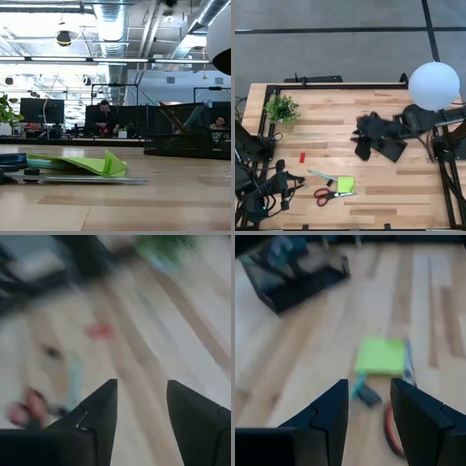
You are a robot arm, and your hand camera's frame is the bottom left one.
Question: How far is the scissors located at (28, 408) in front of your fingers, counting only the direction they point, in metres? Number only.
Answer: 0.245

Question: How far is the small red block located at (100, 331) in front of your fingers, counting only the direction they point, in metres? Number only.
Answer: 0.354

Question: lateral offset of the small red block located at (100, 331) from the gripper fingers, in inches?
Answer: 2.5 left

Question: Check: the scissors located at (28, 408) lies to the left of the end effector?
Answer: yes

